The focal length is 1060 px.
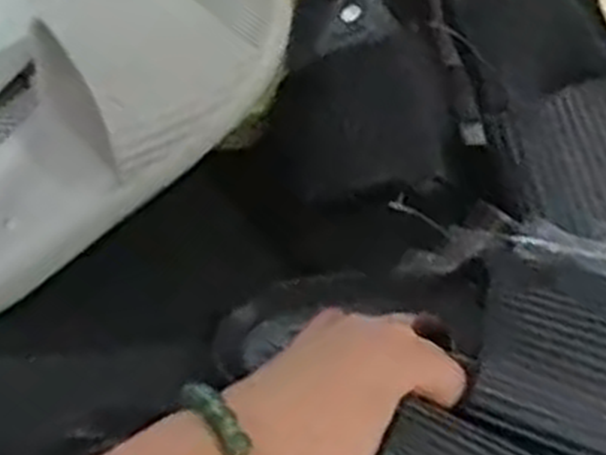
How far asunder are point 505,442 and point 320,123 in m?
0.246

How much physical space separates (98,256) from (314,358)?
228 millimetres

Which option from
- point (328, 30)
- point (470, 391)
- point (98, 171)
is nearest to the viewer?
point (470, 391)

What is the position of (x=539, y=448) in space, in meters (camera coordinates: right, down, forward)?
(0.099, 0.092, 0.434)

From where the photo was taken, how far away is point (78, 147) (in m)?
0.598

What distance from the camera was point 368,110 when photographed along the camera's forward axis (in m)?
0.598

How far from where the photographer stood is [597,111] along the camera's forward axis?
56.1 centimetres

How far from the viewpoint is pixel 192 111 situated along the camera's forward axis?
592mm

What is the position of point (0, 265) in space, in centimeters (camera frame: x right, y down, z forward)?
(-16.6, 2.2, 60.3)

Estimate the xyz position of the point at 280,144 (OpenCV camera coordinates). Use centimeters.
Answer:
(-1.2, -4.8, 62.2)

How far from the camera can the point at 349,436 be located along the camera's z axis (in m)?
0.398

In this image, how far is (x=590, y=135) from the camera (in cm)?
55.7

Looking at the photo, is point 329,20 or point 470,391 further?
point 329,20

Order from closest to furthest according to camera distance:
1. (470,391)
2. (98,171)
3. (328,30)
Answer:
(470,391)
(98,171)
(328,30)

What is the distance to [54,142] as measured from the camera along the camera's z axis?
60.8 centimetres

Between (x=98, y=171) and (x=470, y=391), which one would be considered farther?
(x=98, y=171)

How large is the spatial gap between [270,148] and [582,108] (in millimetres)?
180

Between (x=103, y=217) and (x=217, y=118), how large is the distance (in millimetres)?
84

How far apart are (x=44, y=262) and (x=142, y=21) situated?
0.146 meters

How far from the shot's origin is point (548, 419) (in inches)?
17.30

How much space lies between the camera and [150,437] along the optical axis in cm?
39.7

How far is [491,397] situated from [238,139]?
244mm

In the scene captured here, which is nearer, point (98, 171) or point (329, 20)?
point (98, 171)
